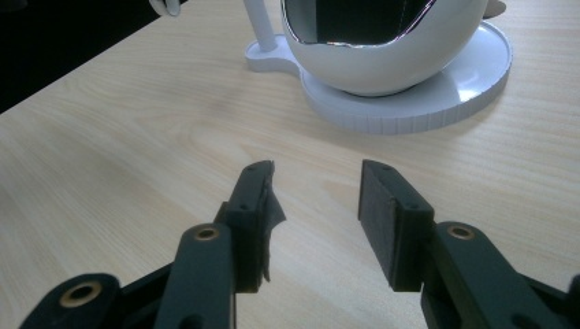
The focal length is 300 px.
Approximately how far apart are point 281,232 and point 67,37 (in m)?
0.610

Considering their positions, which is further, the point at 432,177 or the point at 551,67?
the point at 551,67

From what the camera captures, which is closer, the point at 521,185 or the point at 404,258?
the point at 404,258

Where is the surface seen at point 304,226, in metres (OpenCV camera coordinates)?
(0.009, 0.039, 0.184)

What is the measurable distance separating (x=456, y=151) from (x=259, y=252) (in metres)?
0.169

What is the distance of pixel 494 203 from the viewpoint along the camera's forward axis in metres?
0.165

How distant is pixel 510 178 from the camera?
6.76 inches

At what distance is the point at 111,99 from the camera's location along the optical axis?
0.377 metres

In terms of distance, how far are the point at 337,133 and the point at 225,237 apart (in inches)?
6.98

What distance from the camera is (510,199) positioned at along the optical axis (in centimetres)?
16.4

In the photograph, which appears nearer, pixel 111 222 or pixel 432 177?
pixel 432 177

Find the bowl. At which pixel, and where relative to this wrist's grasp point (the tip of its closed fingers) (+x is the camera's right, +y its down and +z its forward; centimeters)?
(383, 62), offset (4.9, -6.9, 6.9)

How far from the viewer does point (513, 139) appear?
0.190 metres

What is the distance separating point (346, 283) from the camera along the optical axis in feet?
0.508

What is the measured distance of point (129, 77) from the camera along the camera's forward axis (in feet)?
1.346

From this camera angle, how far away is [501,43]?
0.239m

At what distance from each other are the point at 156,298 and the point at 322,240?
0.121m

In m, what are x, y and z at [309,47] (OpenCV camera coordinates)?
(0.013, -0.077, 0.195)
